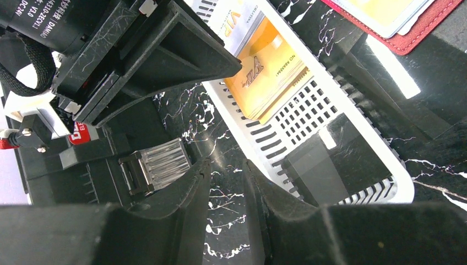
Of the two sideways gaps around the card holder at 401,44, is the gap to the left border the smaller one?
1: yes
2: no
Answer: 2
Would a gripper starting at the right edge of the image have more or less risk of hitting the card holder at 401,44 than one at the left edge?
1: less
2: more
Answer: 2
